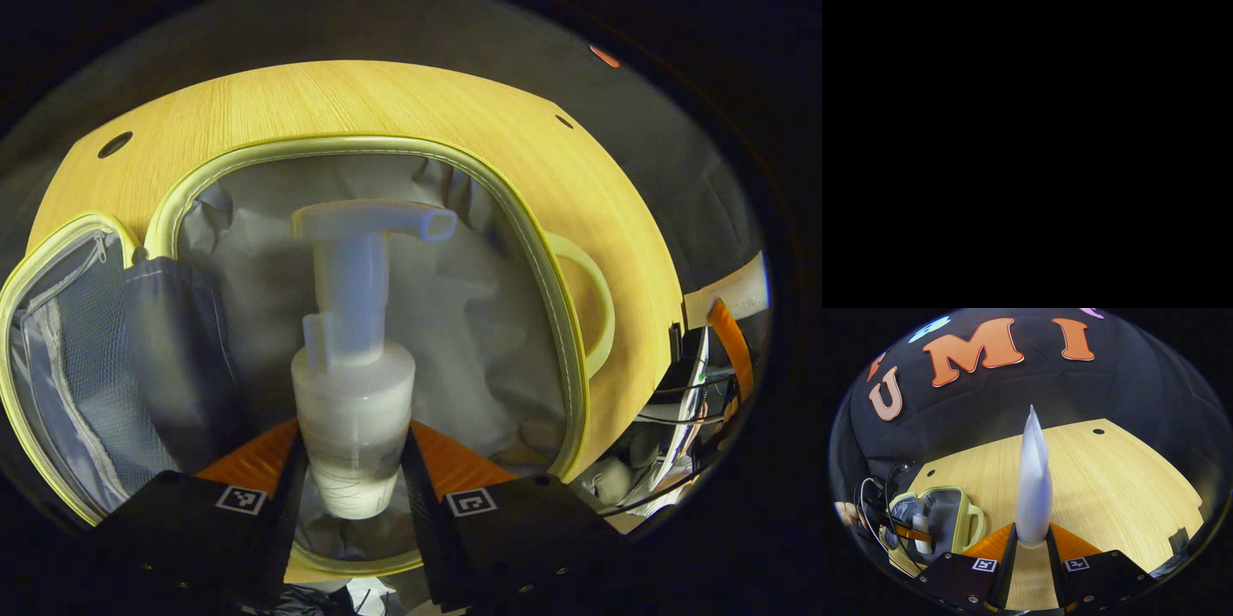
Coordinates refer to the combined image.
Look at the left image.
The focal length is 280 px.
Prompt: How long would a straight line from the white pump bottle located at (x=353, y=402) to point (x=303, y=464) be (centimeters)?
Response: 5.6

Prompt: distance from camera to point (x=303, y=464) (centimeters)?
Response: 9.4

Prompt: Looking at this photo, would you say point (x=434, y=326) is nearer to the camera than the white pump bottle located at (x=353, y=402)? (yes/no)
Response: No

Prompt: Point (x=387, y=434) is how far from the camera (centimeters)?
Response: 8.6

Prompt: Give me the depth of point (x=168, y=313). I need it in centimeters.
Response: 9.6

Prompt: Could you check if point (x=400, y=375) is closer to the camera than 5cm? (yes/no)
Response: No

